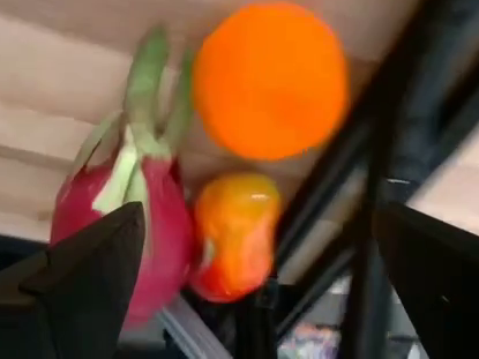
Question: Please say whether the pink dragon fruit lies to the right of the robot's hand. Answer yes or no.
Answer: no

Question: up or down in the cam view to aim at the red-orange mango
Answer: down

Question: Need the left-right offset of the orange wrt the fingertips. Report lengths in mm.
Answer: right 9

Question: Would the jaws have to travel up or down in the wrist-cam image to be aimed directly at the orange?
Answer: up

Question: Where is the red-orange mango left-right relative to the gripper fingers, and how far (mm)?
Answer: left 8

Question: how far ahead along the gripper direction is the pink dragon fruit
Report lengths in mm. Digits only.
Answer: 90

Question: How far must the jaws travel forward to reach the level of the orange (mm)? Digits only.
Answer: 79

